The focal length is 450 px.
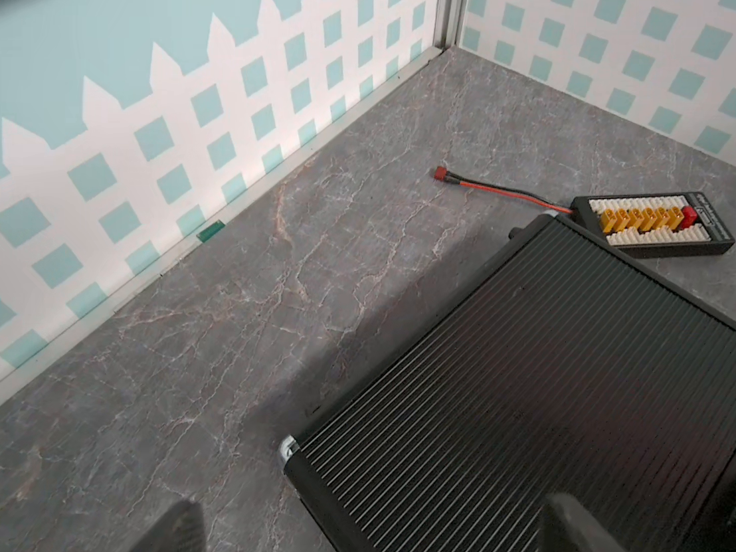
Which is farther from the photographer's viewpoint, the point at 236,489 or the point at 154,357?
the point at 154,357

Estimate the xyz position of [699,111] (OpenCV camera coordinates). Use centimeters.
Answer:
(41.7, -19.4, 55.8)

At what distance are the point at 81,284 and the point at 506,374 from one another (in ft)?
1.226

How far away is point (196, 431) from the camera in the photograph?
1.123 feet

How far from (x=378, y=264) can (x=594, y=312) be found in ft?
0.631

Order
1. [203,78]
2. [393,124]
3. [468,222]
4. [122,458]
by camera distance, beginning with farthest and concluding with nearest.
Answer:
[393,124]
[468,222]
[203,78]
[122,458]

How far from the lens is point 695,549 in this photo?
25.0cm

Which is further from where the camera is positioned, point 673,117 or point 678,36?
point 673,117

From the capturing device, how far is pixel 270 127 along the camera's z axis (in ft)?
1.657

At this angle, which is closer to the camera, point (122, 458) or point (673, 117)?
point (122, 458)

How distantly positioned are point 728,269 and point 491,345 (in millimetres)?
293

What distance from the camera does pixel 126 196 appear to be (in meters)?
0.400

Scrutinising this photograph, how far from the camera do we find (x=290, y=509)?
31.3 centimetres

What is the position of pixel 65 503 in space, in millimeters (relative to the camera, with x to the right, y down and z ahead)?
(-212, 149, 313)

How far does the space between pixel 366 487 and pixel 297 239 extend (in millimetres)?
244

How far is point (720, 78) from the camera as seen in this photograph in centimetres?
52.7

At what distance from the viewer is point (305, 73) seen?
1.671 ft

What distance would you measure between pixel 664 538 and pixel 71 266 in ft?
1.547

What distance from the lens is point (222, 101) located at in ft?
1.433

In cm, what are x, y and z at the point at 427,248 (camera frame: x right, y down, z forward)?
(6.0, -2.6, 44.8)

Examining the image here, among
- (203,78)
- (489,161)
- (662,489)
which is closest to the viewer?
(662,489)

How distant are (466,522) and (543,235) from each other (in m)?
0.228

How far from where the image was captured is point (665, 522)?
25.5cm
